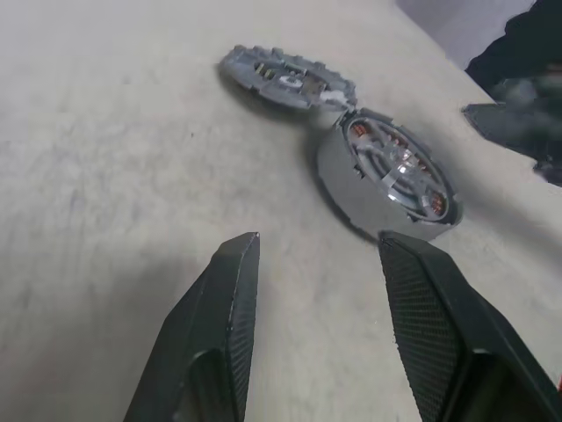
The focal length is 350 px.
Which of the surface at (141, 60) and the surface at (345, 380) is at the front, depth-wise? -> That would be the surface at (345, 380).
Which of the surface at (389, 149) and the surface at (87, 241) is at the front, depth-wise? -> That would be the surface at (87, 241).
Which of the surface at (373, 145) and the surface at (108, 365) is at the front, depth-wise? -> That would be the surface at (108, 365).
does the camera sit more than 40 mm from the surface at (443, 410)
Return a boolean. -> true
